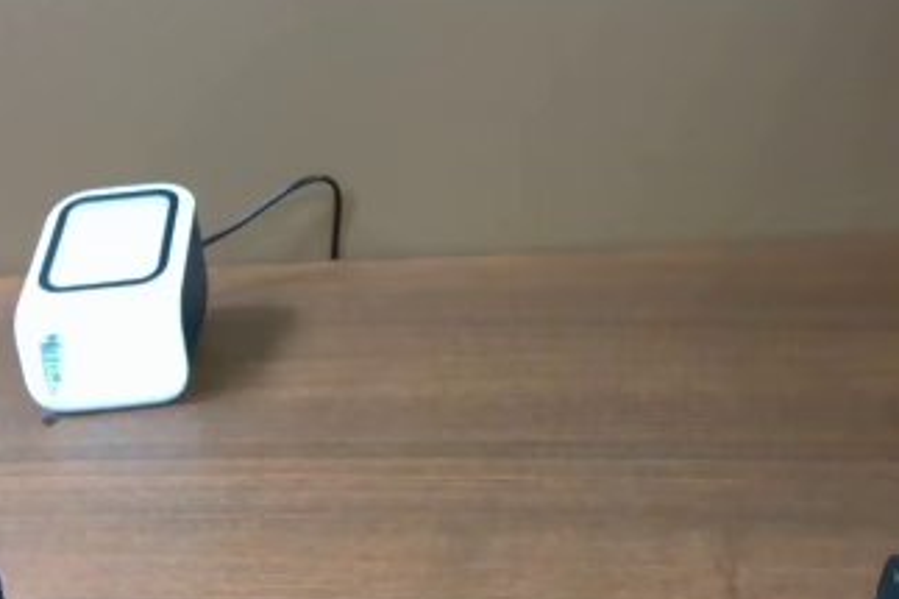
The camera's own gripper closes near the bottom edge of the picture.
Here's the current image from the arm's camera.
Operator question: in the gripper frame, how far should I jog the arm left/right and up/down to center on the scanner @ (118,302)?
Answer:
left: 168 mm / down: 143 mm
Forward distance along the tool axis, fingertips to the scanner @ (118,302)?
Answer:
approx. 349 mm
